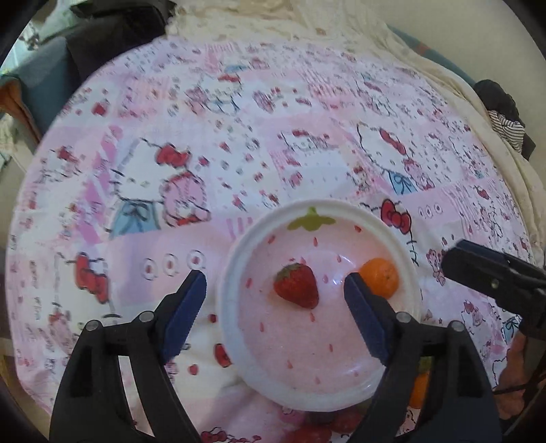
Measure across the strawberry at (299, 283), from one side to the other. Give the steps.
True span ≈ 3.2 cm
Edge pixels: (291, 302), (307, 266)
Span in the image = √((307 - 291)² + (302 - 266)²) = 39 px
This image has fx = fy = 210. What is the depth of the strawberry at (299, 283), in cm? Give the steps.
Distance = focal length · true span / span in the image = 210 · 3.2 / 39 = 17.2 cm
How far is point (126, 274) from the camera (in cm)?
14.0
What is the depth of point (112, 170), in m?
0.18
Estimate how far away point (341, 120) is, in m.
0.30
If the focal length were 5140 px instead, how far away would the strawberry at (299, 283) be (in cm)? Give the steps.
Distance = focal length · true span / span in the image = 5140 · 3.2 / 39 = 421.7 cm
